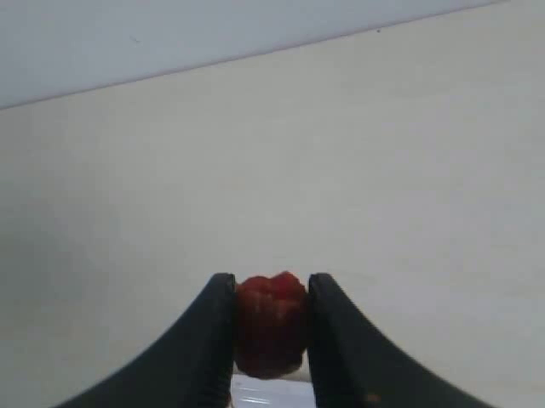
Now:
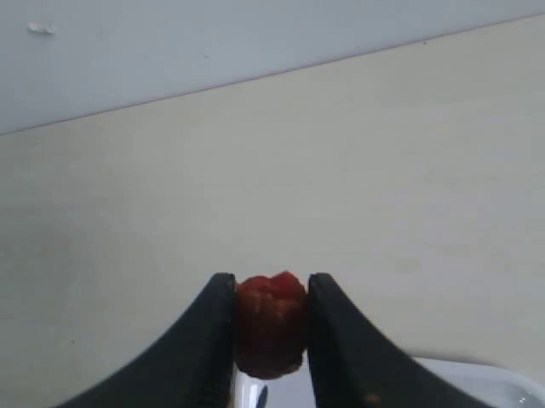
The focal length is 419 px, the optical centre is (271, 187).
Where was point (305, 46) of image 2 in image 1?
[248, 31]
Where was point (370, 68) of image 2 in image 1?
[321, 58]
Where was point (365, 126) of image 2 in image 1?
[315, 122]
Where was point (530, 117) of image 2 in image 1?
[493, 114]
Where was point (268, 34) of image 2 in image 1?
[204, 15]
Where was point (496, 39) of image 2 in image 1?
[457, 27]
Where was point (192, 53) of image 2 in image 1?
[120, 36]
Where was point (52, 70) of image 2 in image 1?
out of view
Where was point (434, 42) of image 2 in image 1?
[390, 30]
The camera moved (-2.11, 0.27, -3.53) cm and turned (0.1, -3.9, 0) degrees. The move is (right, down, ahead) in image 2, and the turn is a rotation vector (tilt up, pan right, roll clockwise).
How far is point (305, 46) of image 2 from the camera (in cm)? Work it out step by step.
In image 1: (248, 31)
Lens distortion: small
Corrected for the turn = (248, 31) rotated by (-0.1, 3.9, 0) degrees = (277, 32)
Disparity in x = 277 − 305 = -28 px
Pixels from centre = 277 − 271 = 6 px
Depth = (focal length × move right − pixels from centre × move ahead) ÷ disparity = (419 × (-2.11) − 6 × (-3.53)) ÷ (-28) = (-884.09 − (-21.18)) ÷ (-28) = -862.91 ÷ (-28) = 30.8 cm
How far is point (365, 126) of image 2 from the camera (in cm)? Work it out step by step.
In image 1: (315, 122)
Lens distortion: small
Corrected for the turn = (315, 122) rotated by (-0.1, 3.9, 0) degrees = (344, 122)
Disparity in x = 344 − 365 = -21 px
Pixels from centre = 344 − 271 = 73 px
Depth = (focal length × move right − pixels from centre × move ahead) ÷ disparity = (419 × (-2.11) − 73 × (-3.53)) ÷ (-21) = (-884.09 − (-257.69)) ÷ (-21) = -626.4 ÷ (-21) = 29.8 cm
